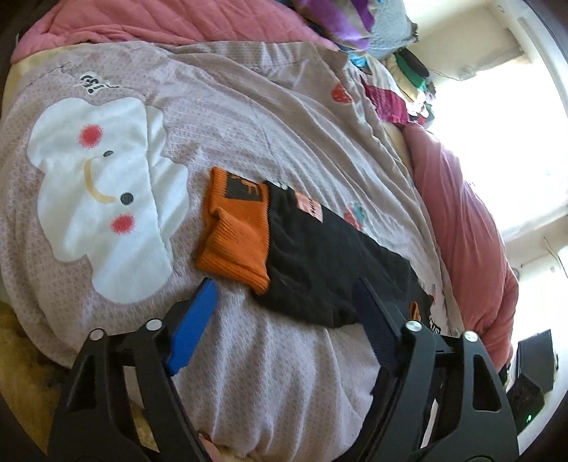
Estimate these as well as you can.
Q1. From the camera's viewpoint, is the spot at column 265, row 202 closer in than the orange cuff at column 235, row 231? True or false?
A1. false

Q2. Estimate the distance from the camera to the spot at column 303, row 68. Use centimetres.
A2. 27.7

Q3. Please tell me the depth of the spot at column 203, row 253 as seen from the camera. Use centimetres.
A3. 11.7

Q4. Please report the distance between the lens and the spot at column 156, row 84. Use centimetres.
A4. 12.6

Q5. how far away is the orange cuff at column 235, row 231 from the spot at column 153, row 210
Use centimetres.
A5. 5.3

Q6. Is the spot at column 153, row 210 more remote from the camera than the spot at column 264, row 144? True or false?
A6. false

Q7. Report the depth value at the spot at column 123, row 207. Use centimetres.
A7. 9.3

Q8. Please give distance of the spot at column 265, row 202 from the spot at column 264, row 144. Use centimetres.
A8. 6.9

